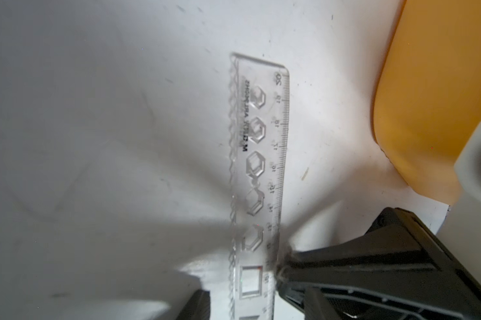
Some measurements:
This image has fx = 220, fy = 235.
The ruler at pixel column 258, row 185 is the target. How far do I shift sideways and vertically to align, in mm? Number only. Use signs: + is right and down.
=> (+0, -37)
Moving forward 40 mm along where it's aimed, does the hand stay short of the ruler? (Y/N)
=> N
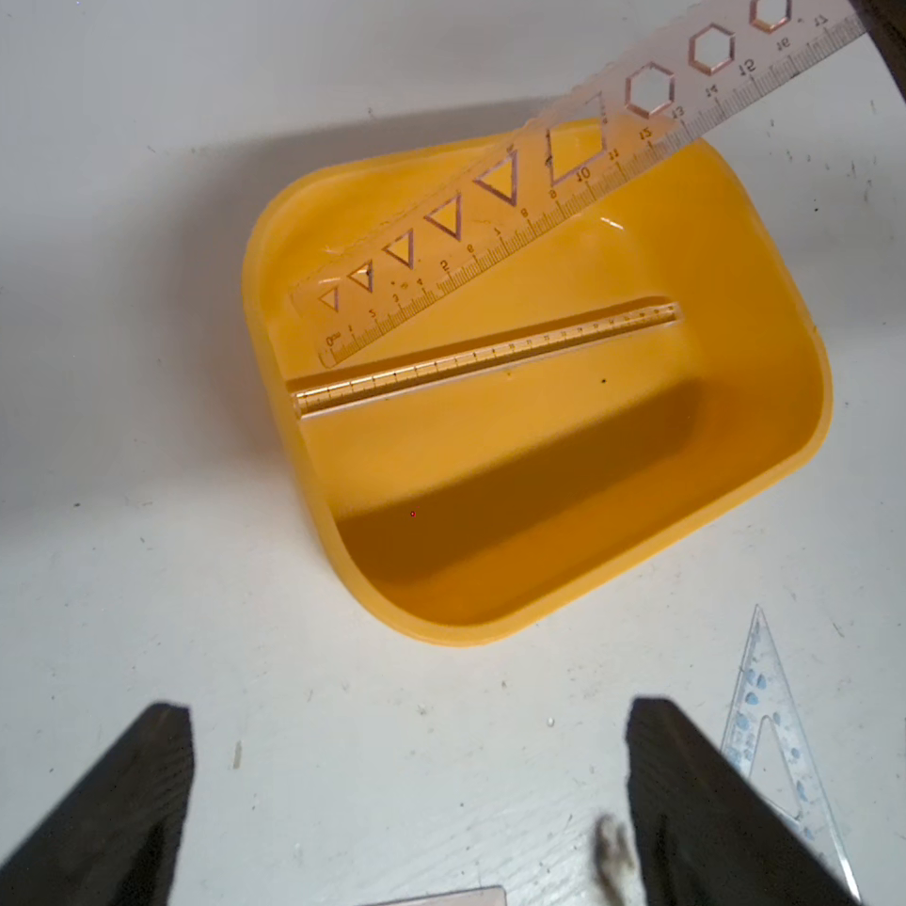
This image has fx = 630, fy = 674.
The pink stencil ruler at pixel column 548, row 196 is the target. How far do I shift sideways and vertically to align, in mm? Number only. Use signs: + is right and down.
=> (+42, -44)
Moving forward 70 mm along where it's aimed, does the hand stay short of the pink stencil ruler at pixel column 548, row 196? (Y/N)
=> Y
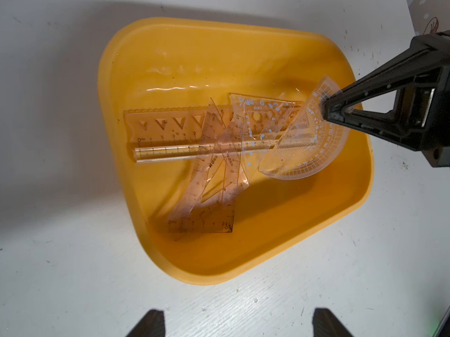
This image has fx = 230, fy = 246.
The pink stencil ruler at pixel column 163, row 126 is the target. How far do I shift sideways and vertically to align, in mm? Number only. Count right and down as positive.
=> (-66, -42)
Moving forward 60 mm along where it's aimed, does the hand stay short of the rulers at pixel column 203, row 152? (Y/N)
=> Y
